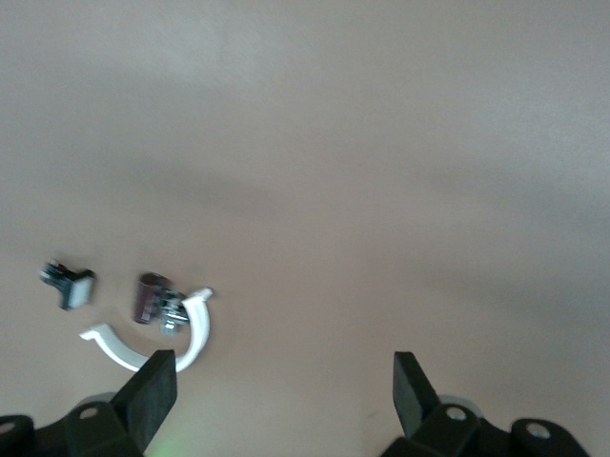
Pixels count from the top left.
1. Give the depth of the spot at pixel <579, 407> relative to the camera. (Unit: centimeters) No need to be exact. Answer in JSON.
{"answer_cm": 44}
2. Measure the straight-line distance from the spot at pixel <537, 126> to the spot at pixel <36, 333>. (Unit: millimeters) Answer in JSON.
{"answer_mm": 694}
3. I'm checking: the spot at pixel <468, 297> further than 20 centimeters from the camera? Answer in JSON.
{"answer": true}
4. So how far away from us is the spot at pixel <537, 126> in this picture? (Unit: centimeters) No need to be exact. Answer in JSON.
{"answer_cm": 35}
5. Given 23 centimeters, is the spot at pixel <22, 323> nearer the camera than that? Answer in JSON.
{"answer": false}
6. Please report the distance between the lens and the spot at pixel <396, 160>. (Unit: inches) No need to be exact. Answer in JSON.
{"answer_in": 15}
